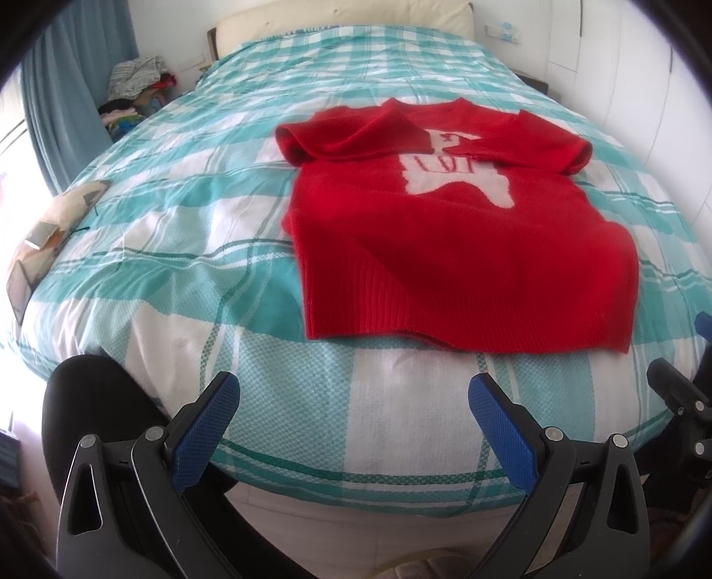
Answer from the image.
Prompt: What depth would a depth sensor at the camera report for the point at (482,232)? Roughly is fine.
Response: roughly 0.19 m

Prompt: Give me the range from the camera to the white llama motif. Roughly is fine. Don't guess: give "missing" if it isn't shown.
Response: roughly 0.26 m

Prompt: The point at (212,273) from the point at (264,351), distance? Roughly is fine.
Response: roughly 0.09 m

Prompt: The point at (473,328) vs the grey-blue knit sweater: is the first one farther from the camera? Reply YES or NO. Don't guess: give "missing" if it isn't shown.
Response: missing

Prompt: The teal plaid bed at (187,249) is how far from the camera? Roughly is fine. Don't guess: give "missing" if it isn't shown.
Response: roughly 0.25 m

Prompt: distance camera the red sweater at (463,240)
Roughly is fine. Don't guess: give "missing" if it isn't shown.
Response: roughly 0.19 m

